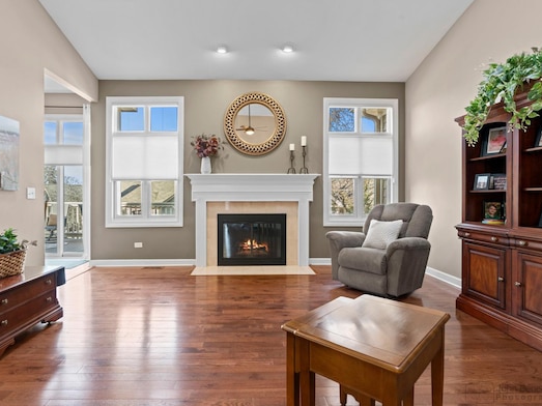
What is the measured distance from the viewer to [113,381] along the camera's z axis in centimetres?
174

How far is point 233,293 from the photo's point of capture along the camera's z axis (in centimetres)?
338

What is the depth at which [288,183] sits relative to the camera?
4646mm

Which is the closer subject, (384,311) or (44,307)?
(384,311)

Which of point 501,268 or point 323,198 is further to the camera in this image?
point 323,198

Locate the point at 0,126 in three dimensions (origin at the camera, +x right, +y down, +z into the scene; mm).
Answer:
(-2609, -735, 2624)

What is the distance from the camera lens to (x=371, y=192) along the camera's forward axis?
16.6 feet

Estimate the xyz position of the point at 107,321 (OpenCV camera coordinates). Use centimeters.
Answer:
(-148, 106, 256)

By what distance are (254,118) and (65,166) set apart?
3.57 m

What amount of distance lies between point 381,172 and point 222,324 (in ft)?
11.9

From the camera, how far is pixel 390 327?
1279 mm

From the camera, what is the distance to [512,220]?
2621 millimetres

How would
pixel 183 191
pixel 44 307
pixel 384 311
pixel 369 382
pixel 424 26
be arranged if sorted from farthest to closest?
pixel 183 191 > pixel 424 26 > pixel 44 307 > pixel 384 311 > pixel 369 382

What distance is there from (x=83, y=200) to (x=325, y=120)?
408 centimetres

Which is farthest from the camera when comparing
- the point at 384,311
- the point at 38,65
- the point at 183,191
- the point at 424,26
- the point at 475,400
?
the point at 183,191

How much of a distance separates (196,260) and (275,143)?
224 cm

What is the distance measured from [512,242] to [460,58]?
2425mm

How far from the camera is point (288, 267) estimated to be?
15.1 feet

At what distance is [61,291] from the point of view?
132 inches

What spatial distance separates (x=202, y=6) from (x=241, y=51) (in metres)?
0.82

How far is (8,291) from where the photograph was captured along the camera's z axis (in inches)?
79.0

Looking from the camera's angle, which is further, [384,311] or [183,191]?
[183,191]

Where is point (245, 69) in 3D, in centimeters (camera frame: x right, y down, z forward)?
(-41, -203, 442)
